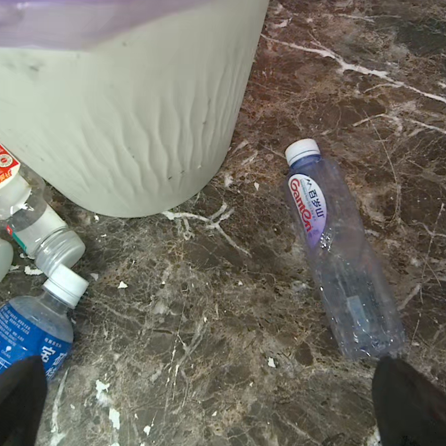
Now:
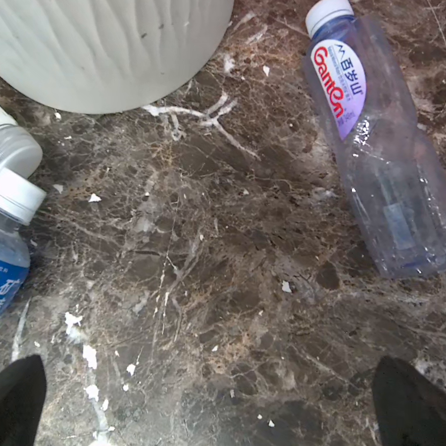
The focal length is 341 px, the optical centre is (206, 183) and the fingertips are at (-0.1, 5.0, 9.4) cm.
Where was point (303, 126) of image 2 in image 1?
[284, 230]
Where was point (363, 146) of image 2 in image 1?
[328, 251]
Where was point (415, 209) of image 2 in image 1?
[369, 301]
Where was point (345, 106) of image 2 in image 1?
[312, 224]
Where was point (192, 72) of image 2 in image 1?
[200, 187]
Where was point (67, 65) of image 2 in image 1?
[114, 193]
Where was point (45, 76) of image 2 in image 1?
[98, 198]
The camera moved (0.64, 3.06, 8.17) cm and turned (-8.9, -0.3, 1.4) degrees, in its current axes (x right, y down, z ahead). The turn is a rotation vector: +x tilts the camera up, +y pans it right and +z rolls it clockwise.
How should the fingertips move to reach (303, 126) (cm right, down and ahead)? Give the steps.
In image 1: (284, 230)
Lens distortion: small, but non-square pixels can throw off triangulation
Depth by eye ≈ 26.4 cm
Right of the camera ≈ 7.5 cm
Down from the camera ≈ -4.1 cm
Offset = (right, down, depth) - fingertips = (7.5, -4.1, 26.4) - (-0.1, 5.0, 9.4) = (7.6, -9.1, 17.0) cm
Between the fingers? no
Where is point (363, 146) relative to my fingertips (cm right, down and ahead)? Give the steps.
In image 1: (328, 251)
Lens distortion: small, but non-square pixels can throw off triangulation
Depth by eye ≈ 21.0 cm
Right of the camera ≈ 9.7 cm
Down from the camera ≈ -2.1 cm
Offset = (right, down, depth) - fingertips = (9.7, -2.1, 21.0) - (-0.1, 5.0, 9.4) = (9.8, -7.1, 11.6) cm
Between the fingers? no
